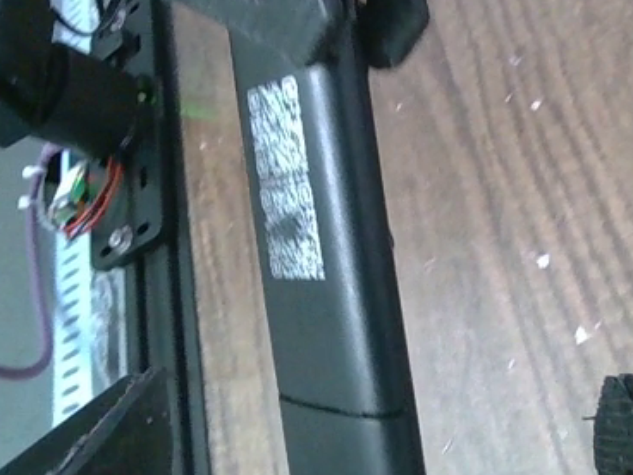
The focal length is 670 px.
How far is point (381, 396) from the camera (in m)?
0.128
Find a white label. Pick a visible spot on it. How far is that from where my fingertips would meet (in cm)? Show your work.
Where the fingertips would meet: pixel (408, 416), depth ≈ 9.5 cm
White label: pixel (282, 186), depth ≈ 13.9 cm
Forward = object depth - fingertip depth = 13.9 - 9.5 = 4.4 cm
Right of the fingertips ≈ -2.5 cm
Down from the fingertips ≈ -3.2 cm
Total distance = √(forward² + right² + down²) = √(4.4² + (-2.5)² + (-3.2)²) = 6.0 cm
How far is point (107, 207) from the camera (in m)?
0.428
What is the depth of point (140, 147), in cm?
43.0
